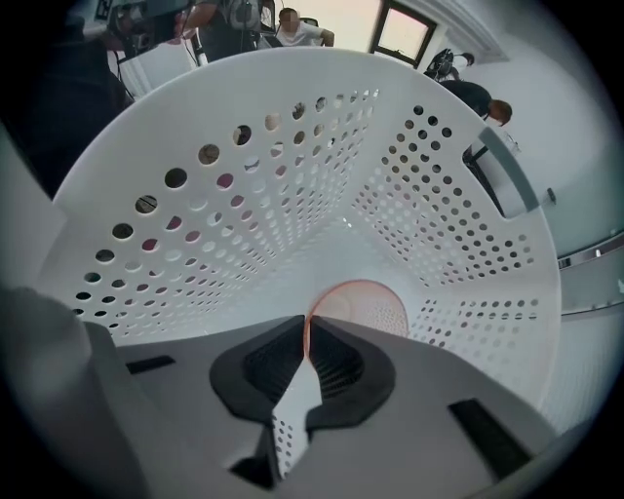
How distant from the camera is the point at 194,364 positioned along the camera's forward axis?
49 mm

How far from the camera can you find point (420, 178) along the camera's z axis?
0.126 metres

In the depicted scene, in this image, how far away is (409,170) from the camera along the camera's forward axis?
130 mm

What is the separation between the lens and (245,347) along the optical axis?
2.81 inches

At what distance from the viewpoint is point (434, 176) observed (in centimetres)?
11.3

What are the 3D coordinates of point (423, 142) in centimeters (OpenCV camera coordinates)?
(10.5, -9.7, 9.9)

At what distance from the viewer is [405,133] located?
0.105 meters

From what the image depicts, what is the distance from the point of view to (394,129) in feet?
0.361

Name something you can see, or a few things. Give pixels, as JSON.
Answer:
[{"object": "cup", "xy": [370, 303]}]

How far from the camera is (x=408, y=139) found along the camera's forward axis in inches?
4.26
